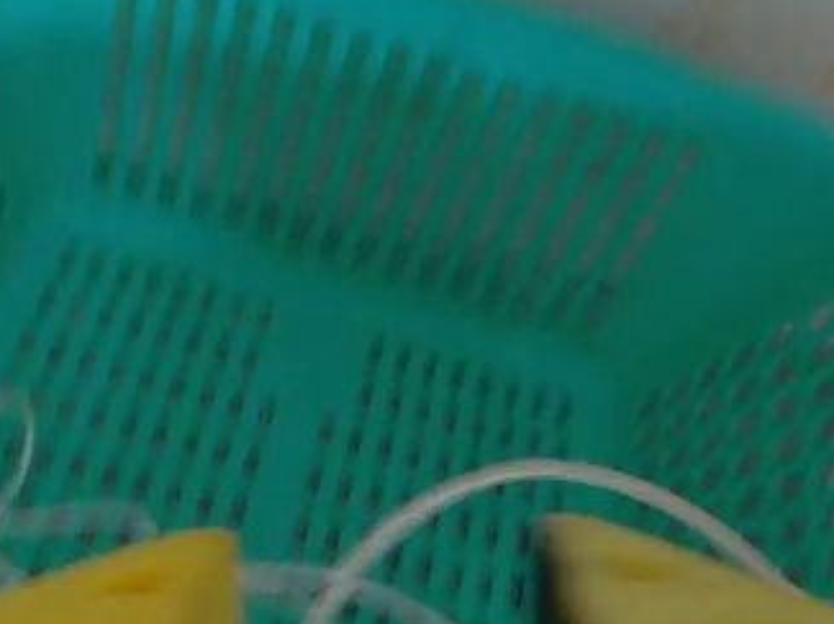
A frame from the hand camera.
Measured along the approach axis, the fingertips are short of the teal basket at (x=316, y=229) by 20.9 cm.
The lateral offset of the teal basket from the gripper fingertips is 2.1 cm left.
